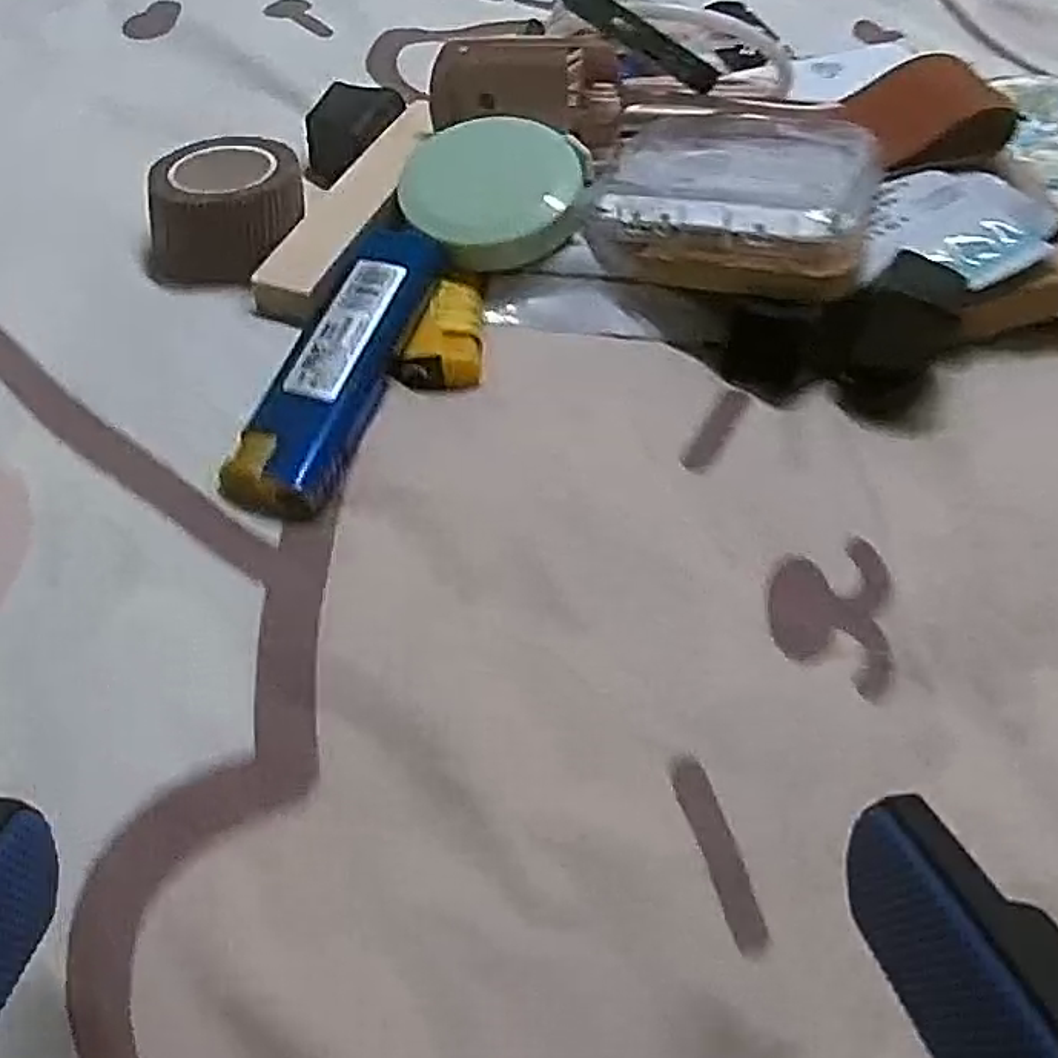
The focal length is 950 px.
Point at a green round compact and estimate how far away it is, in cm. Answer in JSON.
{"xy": [493, 186], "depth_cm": 23.6}
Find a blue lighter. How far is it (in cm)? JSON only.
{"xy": [304, 429], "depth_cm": 19.9}
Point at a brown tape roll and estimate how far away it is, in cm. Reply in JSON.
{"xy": [220, 200], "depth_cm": 22.1}
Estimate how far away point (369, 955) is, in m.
0.14
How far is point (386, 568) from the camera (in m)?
0.19
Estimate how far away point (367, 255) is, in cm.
23.0
